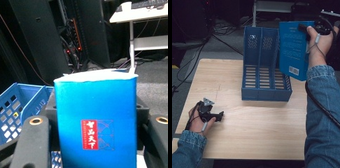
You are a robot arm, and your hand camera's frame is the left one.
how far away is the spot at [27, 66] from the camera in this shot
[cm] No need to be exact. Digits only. 151
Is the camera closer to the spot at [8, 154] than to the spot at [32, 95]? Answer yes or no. yes
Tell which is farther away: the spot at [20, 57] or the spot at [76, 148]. spot at [20, 57]
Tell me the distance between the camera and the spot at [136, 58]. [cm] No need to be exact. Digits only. 211
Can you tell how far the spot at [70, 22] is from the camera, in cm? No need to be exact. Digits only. 193
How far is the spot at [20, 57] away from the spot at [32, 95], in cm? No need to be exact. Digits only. 127
